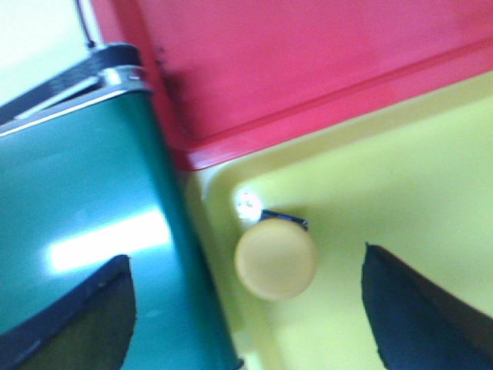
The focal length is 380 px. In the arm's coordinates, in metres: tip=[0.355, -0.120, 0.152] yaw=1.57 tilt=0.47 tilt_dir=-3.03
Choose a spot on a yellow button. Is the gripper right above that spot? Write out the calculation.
Yellow button: pixel (275, 260)
Spot straight below the gripper: (260, 259)
Offset right in the picture ≈ 0.007 m
Offset up in the picture ≈ -0.001 m
Picture right, in the arm's axes = (cos(yaw), sin(yaw)) = (cos(1.57), sin(1.57)) = (0.001, 1.000)
Picture up, in the arm's axes = (-sin(yaw), cos(yaw)) = (-1.000, 0.001)
Move = offset right · picture right + offset up · picture up = 0.007 · (0.001, 1.000) + (-0.001) · (-1.000, 0.001) = (0.001, 0.007) m
New position = tip + move = (0.355, -0.120) + (0.001, 0.007) = (0.356, -0.113) m
Distance to move = √(0.001² + 0.007²) = 0.007 m
Lined up (within 0.02 m)? 0.007 < 0.02, so yes
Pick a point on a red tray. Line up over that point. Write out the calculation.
Red tray: pixel (308, 62)
Spot straight below the gripper: (260, 259)
Offset right in the picture ≈ 0.033 m
Offset up in the picture ≈ 0.119 m
Picture right, in the arm's axes = (cos(yaw), sin(yaw)) = (cos(1.57), sin(1.57)) = (0.001, 1.000)
Picture up, in the arm's axes = (-sin(yaw), cos(yaw)) = (-1.000, 0.001)
Move = offset right · picture right + offset up · picture up = 0.033 · (0.001, 1.000) + 0.119 · (-1.000, 0.001) = (-0.119, 0.033) m
New position = tip + move = (0.355, -0.120) + (-0.119, 0.033) = (0.236, -0.087) m
Distance to move = √((-0.119)² + 0.033²) = 0.123 m
Lined up before the move (within 0.02 m)? 0.123 ≥ 0.02, so no
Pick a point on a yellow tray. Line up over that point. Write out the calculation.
Yellow tray: pixel (400, 177)
Spot straight below the gripper: (260, 259)
Offset right in the picture ≈ 0.089 m
Offset up in the picture ≈ 0.042 m
Picture right, in the arm's axes = (cos(yaw), sin(yaw)) = (cos(1.57), sin(1.57)) = (0.001, 1.000)
Picture up, in the arm's axes = (-sin(yaw), cos(yaw)) = (-1.000, 0.001)
Move = offset right · picture right + offset up · picture up = 0.089 · (0.001, 1.000) + 0.042 · (-1.000, 0.001) = (-0.042, 0.089) m
New position = tip + move = (0.355, -0.120) + (-0.042, 0.089) = (0.313, -0.031) m
Distance to move = √((-0.042)² + 0.089²) = 0.098 m
Lined up before the move (within 0.02 m)? 0.098 ≥ 0.02, so no
